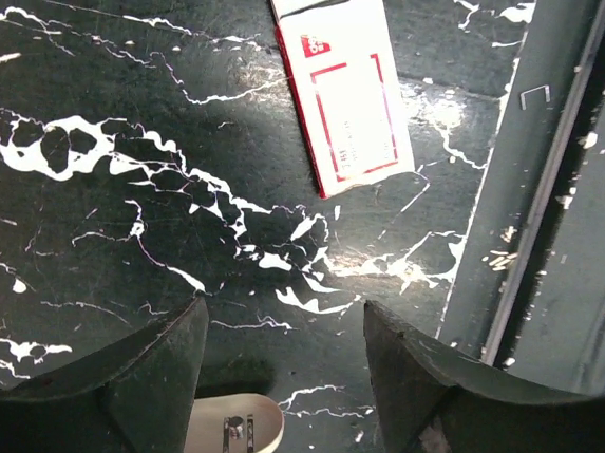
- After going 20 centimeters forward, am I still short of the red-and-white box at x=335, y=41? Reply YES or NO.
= NO.
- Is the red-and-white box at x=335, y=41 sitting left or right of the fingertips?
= right
